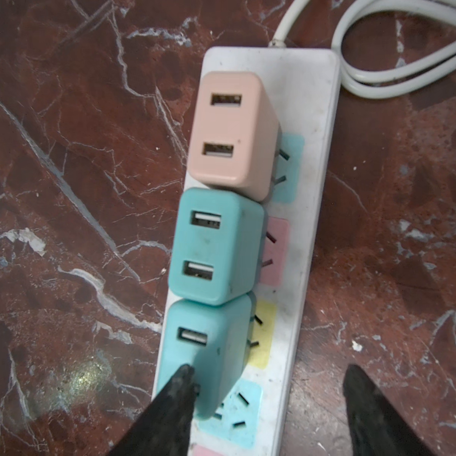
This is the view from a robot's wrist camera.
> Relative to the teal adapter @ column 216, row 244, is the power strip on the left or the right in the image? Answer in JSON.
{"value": "right"}
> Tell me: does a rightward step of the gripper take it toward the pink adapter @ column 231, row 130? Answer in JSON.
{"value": false}
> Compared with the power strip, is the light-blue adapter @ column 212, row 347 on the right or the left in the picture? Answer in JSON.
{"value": "left"}
